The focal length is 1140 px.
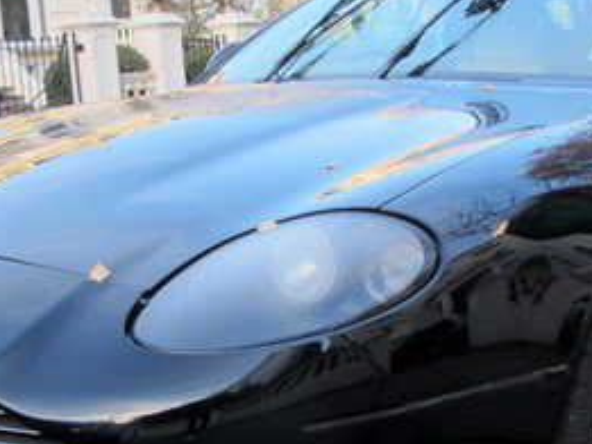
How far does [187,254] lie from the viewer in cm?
194

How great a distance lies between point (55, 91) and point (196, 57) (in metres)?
2.81

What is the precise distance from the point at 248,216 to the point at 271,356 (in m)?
0.36

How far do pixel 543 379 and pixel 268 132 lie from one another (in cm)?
85

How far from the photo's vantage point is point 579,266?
204 cm

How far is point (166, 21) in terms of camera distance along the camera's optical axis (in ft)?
50.9

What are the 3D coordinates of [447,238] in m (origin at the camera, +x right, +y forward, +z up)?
(0.25, 1.90, -0.03)

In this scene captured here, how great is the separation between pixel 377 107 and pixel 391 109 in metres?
0.05

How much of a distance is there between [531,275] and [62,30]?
13.3 metres

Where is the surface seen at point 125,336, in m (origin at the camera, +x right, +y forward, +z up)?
(-0.27, 1.79, -0.18)

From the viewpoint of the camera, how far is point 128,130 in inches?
107

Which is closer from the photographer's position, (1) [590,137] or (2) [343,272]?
(2) [343,272]

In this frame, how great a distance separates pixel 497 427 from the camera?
192 centimetres

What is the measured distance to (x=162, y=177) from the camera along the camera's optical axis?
89.8 inches

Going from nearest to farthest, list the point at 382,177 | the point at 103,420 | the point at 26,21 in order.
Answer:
1. the point at 103,420
2. the point at 382,177
3. the point at 26,21

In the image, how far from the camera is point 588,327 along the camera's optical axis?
6.75 feet

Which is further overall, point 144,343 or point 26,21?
point 26,21

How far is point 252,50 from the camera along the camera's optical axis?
3729mm

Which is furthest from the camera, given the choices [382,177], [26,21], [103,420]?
[26,21]

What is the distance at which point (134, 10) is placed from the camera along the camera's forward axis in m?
22.7

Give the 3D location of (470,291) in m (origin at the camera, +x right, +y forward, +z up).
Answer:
(0.29, 1.87, -0.11)

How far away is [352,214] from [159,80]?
44.9 feet
